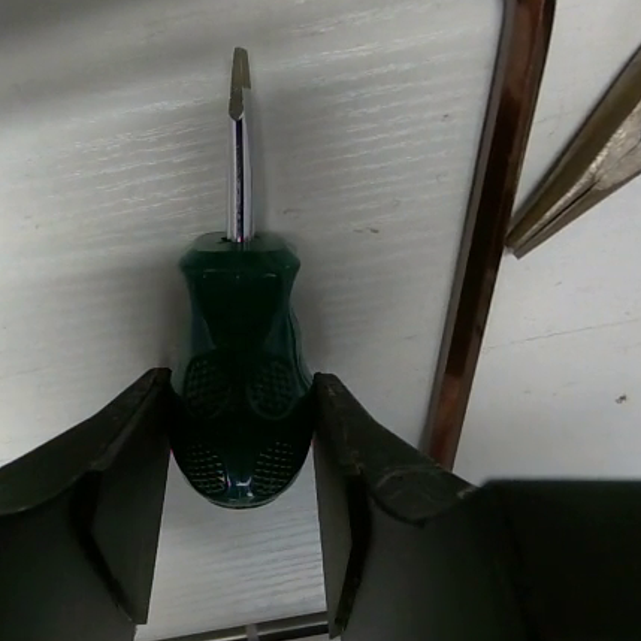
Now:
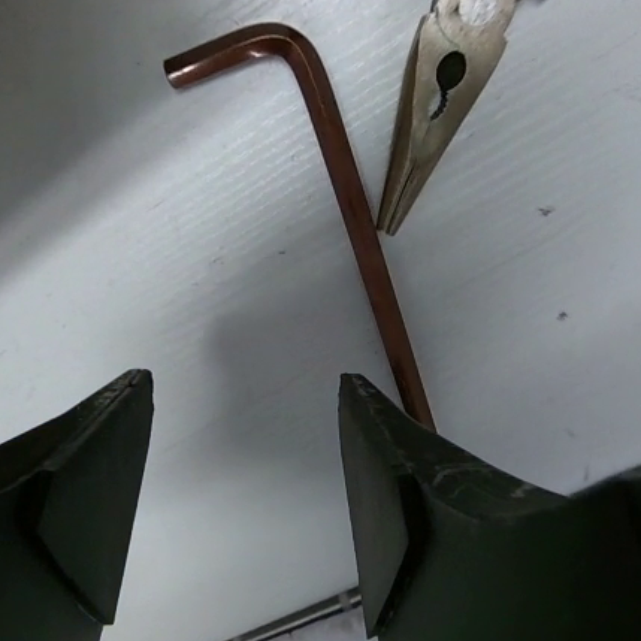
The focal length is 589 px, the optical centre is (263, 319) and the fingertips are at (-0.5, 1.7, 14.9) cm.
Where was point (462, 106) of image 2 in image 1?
out of view
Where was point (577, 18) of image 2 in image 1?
out of view
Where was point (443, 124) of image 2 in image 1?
out of view
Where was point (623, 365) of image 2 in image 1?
out of view
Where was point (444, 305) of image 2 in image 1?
[524, 355]
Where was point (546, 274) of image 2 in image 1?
[634, 352]
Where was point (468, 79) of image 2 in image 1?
out of view
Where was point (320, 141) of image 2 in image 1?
[490, 111]
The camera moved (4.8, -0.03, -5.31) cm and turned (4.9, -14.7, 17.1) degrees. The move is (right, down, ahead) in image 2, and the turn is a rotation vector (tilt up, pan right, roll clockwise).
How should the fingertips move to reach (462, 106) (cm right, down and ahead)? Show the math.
Same point in image 1: out of view, so can't triangulate
Depth: about 15.3 cm
Right of the camera = (x - centre x) * depth / focal length = (462 - 263) * 15.3 / 589 = 5.2 cm
Down from the camera = (y - centre y) * depth / focal length = (106 - 319) * 15.3 / 589 = -5.5 cm
Offset = (right, down, depth) - fingertips = (5.2, -5.5, 15.3) - (-0.5, 1.7, 14.9) = (5.7, -7.2, 0.4) cm
Is that point where the fingertips would close? no
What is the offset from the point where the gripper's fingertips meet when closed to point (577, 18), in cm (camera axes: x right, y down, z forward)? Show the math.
Same point in image 1: out of view, so can't triangulate
Depth: about 15.0 cm
Right of the camera: about 8.1 cm
Down from the camera: about -7.8 cm
Offset = (right, down, depth) - fingertips = (8.1, -7.8, 15.0) - (-0.5, 1.7, 14.9) = (8.6, -9.5, 0.1) cm
Is that point where the fingertips would close? no
